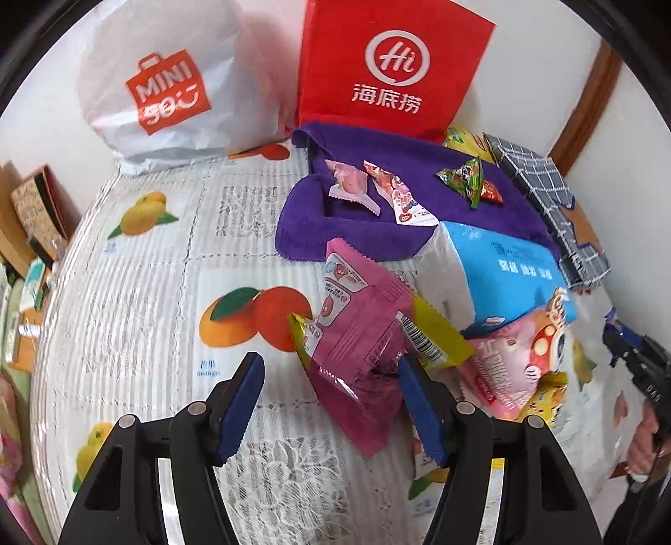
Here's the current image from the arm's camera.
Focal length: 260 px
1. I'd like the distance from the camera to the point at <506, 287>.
I'd say 154mm.
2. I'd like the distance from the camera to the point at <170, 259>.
I'd say 189mm.
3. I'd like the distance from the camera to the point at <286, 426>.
I'd say 142mm.
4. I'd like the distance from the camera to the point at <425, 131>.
I'd say 310mm.
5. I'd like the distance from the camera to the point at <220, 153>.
I'd say 273mm.
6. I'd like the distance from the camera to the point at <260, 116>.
I'd say 258mm.
